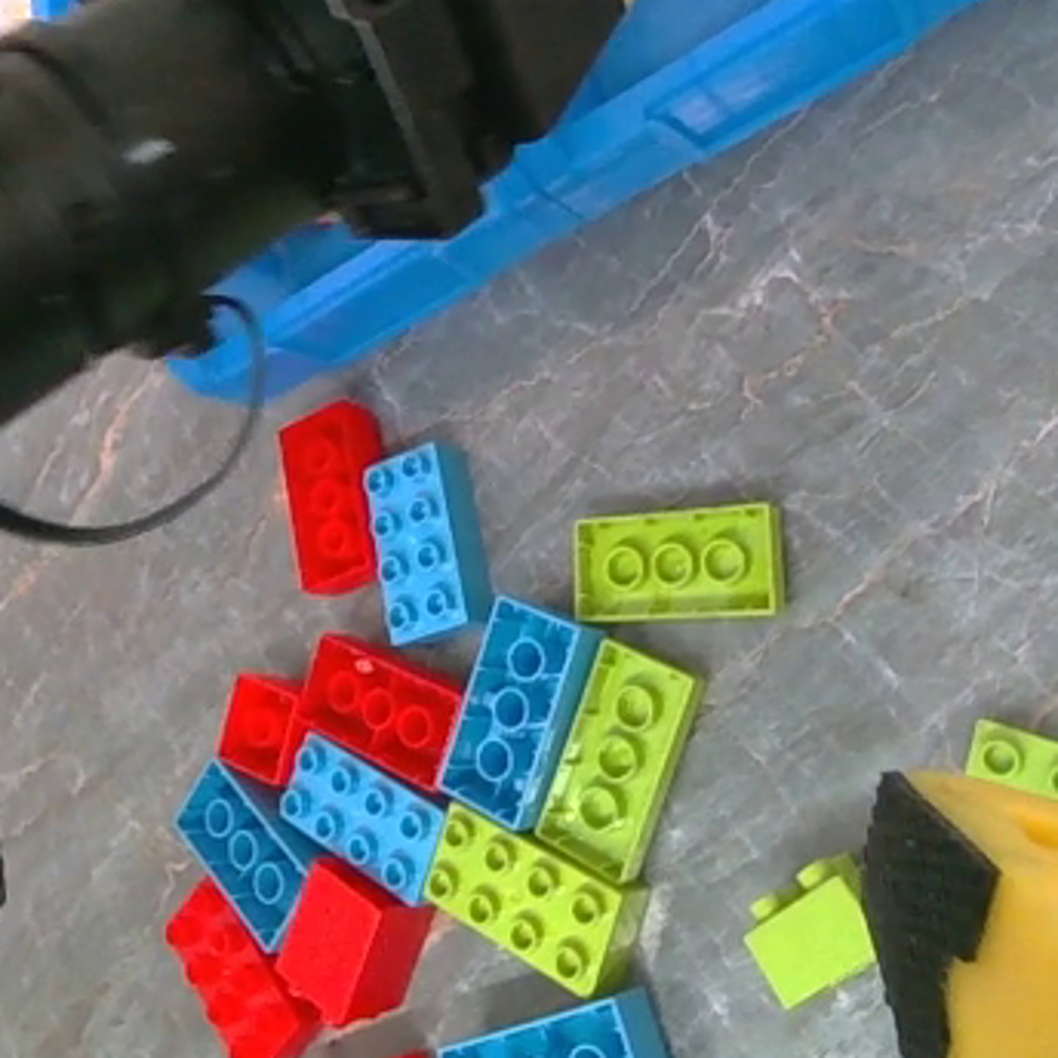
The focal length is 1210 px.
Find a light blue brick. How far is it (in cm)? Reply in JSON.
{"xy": [530, 668], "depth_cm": 37.8}
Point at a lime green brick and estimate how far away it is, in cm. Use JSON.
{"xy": [512, 890], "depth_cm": 35.8}
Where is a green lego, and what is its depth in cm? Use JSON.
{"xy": [635, 721], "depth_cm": 36.0}
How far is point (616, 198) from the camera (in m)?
0.38
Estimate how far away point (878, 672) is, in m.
0.33
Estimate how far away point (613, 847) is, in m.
0.35
